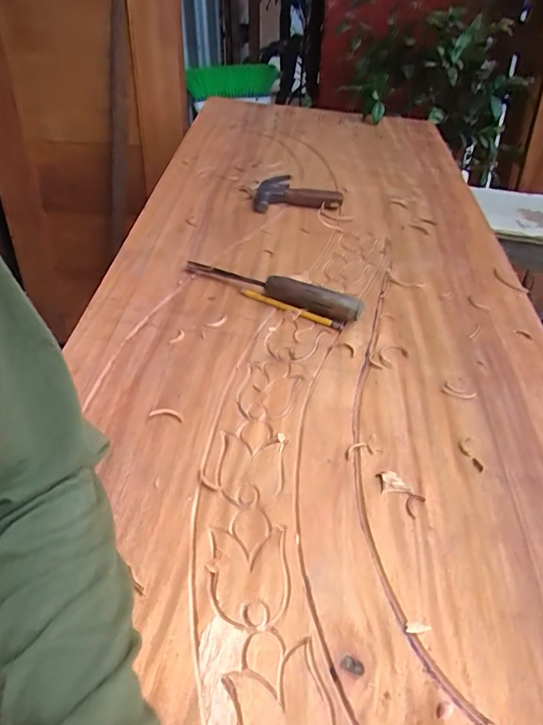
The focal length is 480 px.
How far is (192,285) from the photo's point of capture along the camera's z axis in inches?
25.10

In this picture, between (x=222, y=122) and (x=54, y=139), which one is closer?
(x=222, y=122)

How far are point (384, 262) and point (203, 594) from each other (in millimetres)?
534

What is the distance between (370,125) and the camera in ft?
3.614

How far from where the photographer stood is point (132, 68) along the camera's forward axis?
50.16 inches

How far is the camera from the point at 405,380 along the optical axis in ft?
1.772

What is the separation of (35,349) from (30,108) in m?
1.386

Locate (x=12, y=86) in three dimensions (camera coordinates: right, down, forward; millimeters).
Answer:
(-711, -758, 1315)

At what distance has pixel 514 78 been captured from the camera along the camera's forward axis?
113.1 cm

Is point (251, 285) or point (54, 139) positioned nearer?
point (251, 285)

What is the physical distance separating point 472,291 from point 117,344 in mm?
492

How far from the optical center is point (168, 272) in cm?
65.1

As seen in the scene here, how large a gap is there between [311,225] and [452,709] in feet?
2.078

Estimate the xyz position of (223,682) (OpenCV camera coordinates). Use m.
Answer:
(-0.032, 0.217, 0.325)

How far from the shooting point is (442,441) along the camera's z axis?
1.588ft

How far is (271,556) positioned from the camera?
15.30 inches

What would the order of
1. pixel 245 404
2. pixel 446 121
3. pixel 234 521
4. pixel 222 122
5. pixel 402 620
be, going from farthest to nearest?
pixel 446 121 > pixel 222 122 > pixel 245 404 > pixel 234 521 > pixel 402 620

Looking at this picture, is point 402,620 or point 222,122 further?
point 222,122

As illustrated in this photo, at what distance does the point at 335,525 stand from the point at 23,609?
0.787ft

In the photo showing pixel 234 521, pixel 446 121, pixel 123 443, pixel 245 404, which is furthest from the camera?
pixel 446 121

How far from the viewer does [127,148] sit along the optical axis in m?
1.383

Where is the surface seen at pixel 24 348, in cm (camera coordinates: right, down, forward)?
(-15.1, -0.9, 29.2)

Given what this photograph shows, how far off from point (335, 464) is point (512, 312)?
377 mm
